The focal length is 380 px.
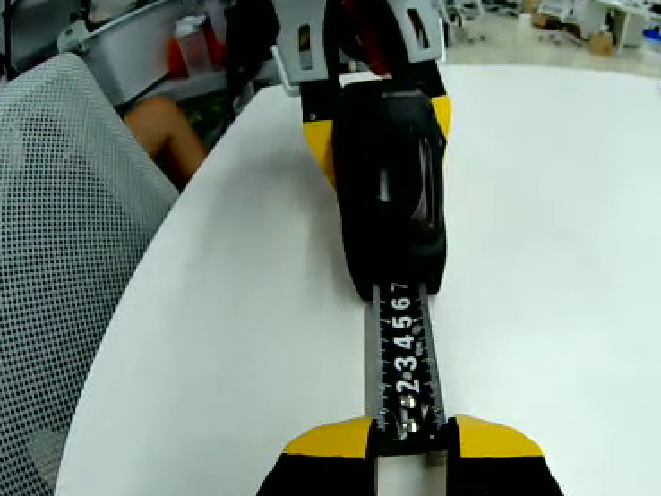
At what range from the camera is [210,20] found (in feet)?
3.27

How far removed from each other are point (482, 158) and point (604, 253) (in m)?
0.12

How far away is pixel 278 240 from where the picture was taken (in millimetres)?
220

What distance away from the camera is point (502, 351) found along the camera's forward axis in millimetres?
139

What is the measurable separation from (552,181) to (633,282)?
3.82 inches

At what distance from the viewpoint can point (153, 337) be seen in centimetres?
18.0

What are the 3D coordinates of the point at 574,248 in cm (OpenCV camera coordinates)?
(12.8, 0.1, 17.2)

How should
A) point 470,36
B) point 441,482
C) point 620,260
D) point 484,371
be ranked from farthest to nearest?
point 470,36, point 620,260, point 484,371, point 441,482

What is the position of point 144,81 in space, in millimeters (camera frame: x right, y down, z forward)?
(-617, -501, 1018)

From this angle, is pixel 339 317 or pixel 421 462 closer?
pixel 421 462

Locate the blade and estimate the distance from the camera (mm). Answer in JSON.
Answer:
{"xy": [407, 376], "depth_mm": 127}

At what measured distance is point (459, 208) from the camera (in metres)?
0.21

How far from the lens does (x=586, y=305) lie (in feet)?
0.47

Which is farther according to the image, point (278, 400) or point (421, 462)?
point (278, 400)

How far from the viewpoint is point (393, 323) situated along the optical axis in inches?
5.82

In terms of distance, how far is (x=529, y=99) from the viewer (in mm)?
328

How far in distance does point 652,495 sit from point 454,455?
85mm

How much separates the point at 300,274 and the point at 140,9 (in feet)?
3.83
